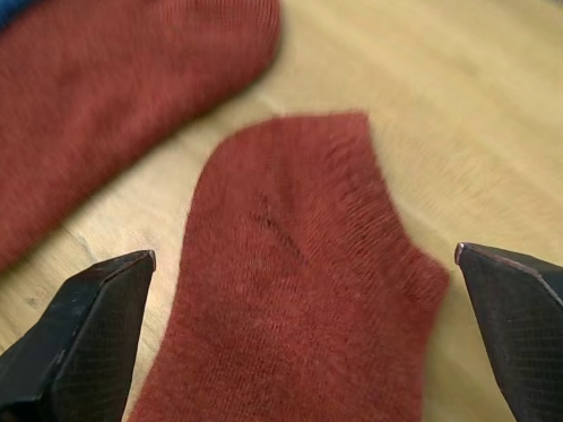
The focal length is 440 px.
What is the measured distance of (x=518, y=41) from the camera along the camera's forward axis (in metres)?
0.178

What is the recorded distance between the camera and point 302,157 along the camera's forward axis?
155 millimetres

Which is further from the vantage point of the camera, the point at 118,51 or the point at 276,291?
the point at 118,51

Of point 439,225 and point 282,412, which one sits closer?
point 282,412

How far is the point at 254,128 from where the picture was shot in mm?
163

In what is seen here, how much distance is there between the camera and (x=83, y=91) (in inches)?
6.72

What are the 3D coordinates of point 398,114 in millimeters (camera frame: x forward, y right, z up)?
(171, 45, 37)

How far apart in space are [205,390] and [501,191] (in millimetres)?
122

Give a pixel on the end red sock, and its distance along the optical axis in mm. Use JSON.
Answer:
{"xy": [279, 317], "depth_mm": 125}

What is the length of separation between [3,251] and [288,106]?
0.113 metres

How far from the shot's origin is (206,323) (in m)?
0.125

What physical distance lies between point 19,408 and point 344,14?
17.8cm

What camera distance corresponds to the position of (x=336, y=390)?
115 mm

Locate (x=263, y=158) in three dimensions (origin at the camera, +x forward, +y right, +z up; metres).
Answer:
(0.157, -0.006, 0.018)

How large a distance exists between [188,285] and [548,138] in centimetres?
14.1

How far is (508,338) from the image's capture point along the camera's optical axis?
84 mm

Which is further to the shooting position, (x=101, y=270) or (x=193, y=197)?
(x=193, y=197)

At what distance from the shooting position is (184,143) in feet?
0.534
